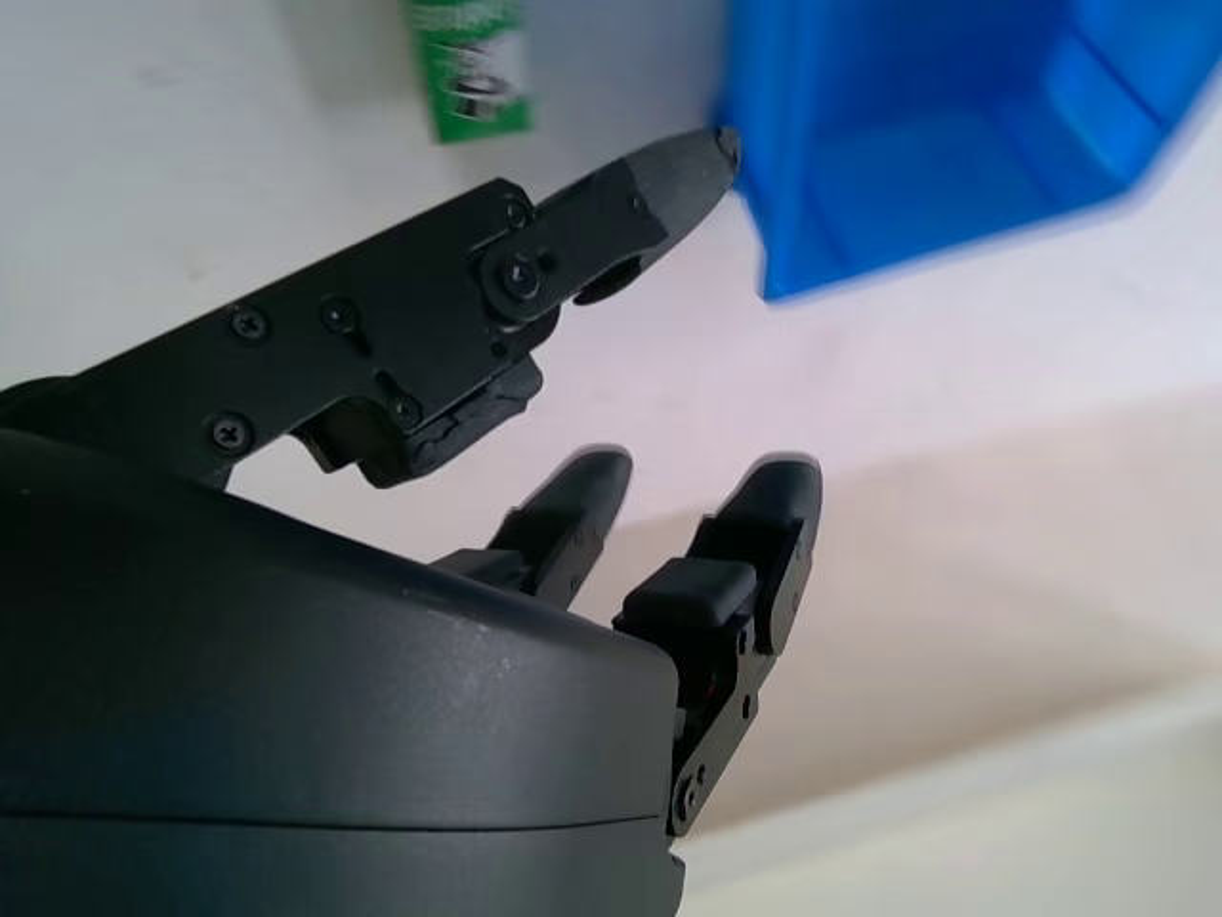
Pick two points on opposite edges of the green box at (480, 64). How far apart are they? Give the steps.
True span ≈ 3.3 cm
Edge pixels: (423, 72), (526, 59)
Span in pixels = sqrt((526 - 423)^2 + (72 - 59)^2) = 104 px
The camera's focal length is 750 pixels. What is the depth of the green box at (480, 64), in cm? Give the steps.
Distance = focal length * true span / span in pixels = 750 * 3.3 / 104 = 23.8 cm
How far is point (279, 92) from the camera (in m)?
0.252
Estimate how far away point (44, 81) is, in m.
0.232
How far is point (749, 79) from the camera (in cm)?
25.4
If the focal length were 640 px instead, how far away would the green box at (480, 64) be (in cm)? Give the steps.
Distance = focal length * true span / span in pixels = 640 * 3.3 / 104 = 20.3 cm
